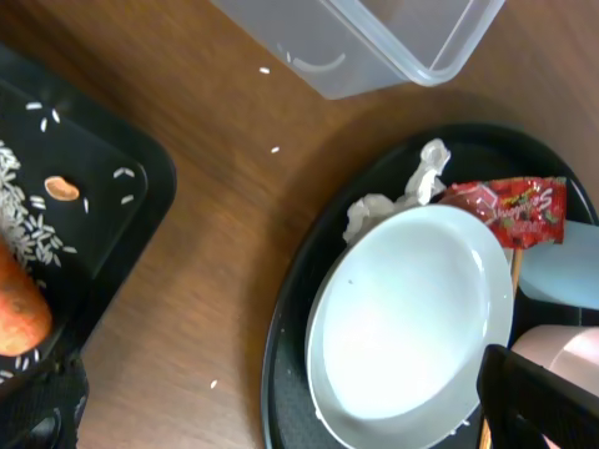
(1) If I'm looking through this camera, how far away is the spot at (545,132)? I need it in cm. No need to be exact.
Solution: 38 cm
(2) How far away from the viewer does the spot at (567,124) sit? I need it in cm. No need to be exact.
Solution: 39 cm
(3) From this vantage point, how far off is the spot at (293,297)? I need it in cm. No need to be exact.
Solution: 27 cm
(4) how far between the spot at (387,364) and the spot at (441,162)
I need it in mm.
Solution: 154 mm
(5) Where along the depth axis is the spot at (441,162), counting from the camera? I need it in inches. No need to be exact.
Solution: 11 in
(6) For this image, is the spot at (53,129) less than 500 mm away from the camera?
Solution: yes
